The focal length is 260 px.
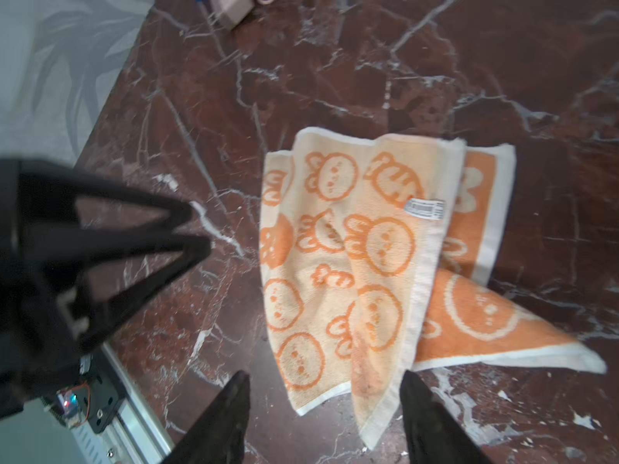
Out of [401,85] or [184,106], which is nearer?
[401,85]

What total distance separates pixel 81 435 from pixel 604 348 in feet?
2.019

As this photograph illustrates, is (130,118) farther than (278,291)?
Yes

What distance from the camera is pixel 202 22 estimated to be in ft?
1.278

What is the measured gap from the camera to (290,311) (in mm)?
250

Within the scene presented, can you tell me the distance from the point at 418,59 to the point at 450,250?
18.1cm

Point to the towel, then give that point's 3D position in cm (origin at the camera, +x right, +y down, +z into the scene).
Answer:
(361, 261), at (4.5, 2.4, 22.4)

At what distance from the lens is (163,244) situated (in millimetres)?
142

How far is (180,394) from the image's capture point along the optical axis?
332 millimetres

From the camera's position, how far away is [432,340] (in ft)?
0.695

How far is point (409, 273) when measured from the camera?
0.721 ft

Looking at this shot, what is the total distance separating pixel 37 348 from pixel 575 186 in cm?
34.6

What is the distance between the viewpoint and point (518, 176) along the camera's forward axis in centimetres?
21.4

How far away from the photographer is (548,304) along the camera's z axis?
0.644 feet

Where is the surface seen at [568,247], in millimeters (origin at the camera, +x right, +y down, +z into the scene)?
(203, 12, 195)

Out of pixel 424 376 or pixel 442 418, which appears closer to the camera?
pixel 442 418

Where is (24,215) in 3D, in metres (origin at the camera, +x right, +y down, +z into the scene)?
(-0.123, -0.007, 0.120)

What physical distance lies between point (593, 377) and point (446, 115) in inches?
8.93
